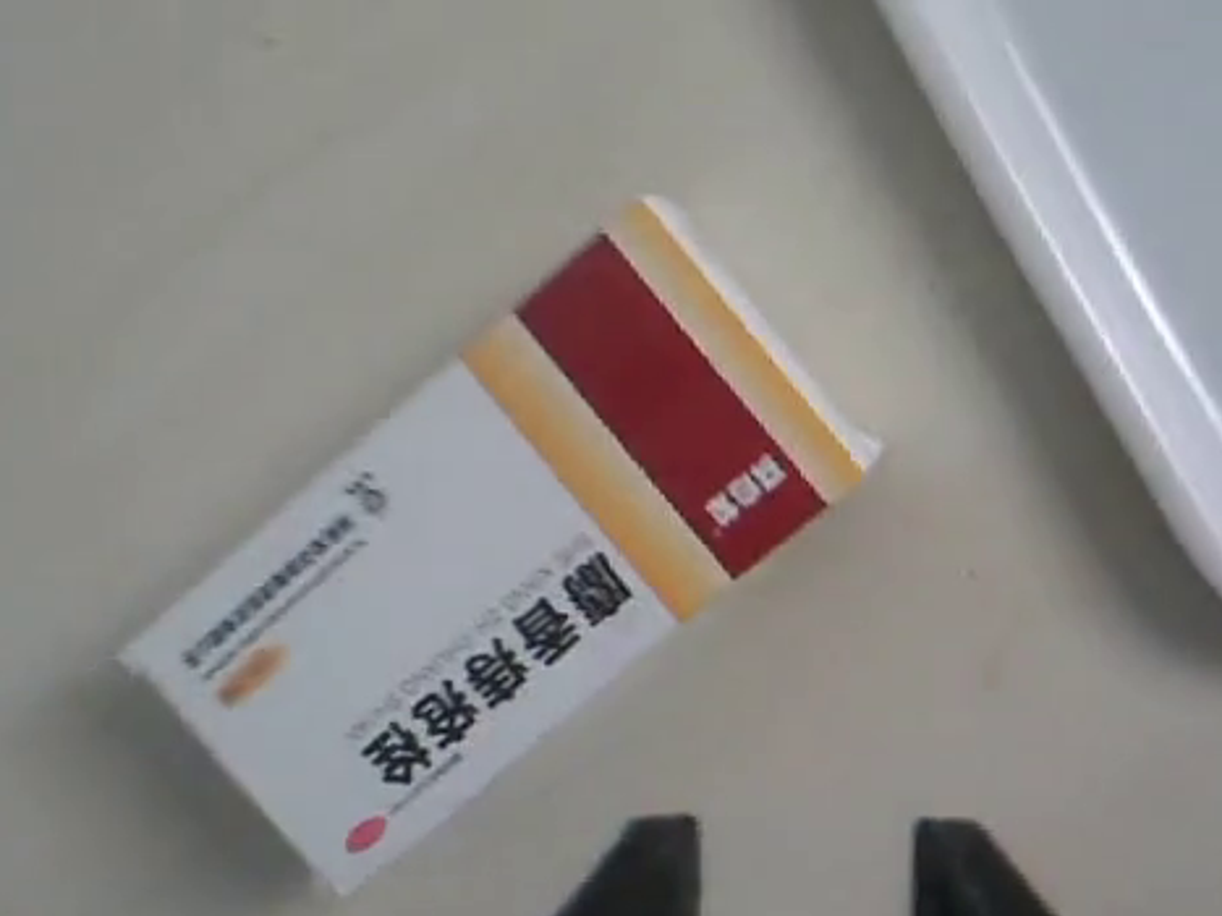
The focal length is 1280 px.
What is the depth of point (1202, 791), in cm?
24.1
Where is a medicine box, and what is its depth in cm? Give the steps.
Position in the image: (498, 537)
Edge pixels: (238, 785), (766, 324)
Size in the image = √((766 - 238)² + (785 - 324)²) = 701 px
True size ≈ 12.5 cm
Depth = focal length × true size / size in the image = 1280 × 12.5 / 701 = 22.8 cm
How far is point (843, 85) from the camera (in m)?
0.234
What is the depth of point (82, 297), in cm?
25.9
